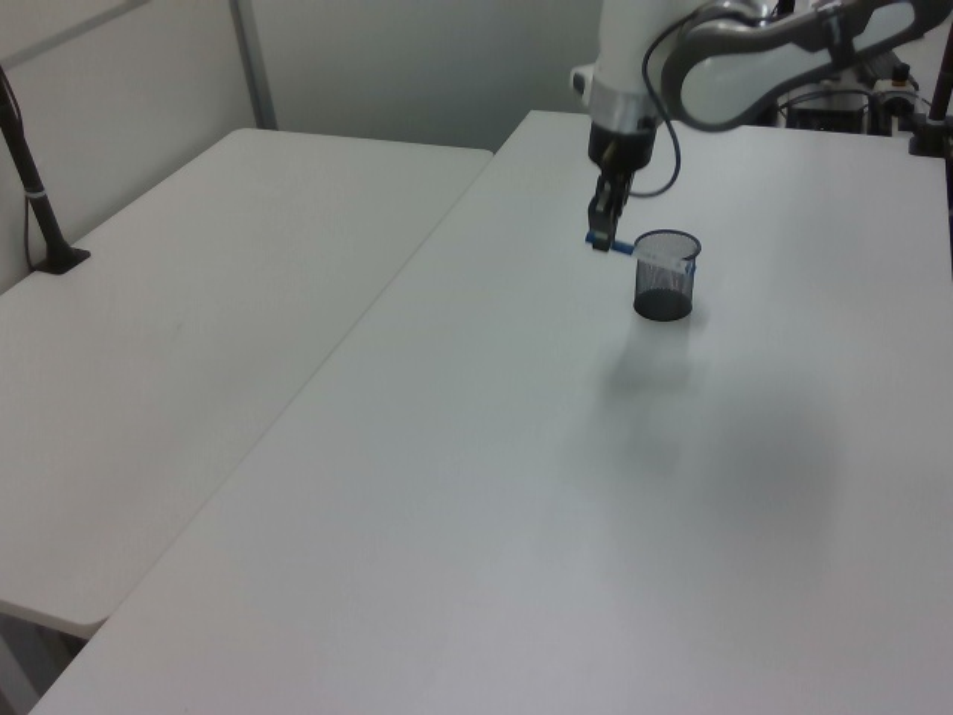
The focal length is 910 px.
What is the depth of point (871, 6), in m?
0.793
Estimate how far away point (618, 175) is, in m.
1.040
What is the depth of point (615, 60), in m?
0.952
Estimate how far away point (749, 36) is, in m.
0.835
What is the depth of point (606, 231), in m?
1.087
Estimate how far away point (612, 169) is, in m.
1.037
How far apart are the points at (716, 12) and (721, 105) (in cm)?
10.4
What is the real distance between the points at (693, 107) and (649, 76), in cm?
10.8
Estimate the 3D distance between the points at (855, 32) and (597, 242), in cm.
39.9
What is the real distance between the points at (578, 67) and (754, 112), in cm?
25.5
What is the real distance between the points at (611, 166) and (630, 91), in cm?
9.4
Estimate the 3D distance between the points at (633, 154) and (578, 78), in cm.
11.2
